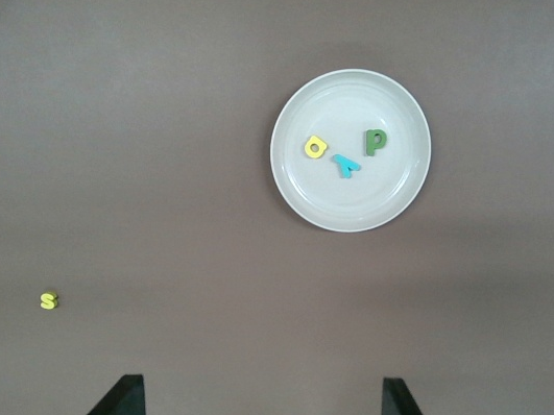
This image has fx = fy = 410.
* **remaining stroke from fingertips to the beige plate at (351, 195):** 37.9 cm
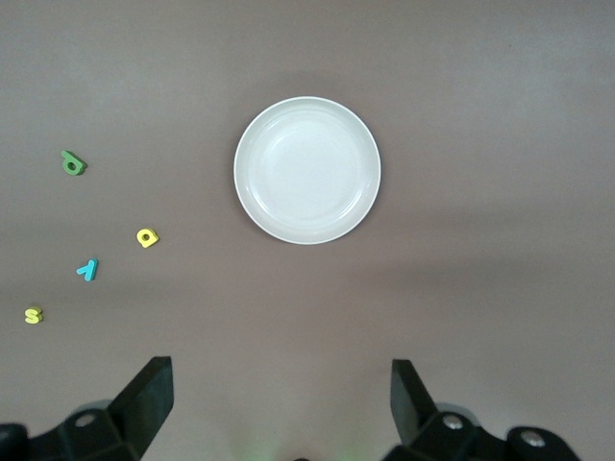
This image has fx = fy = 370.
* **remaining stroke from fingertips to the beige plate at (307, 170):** 37.2 cm
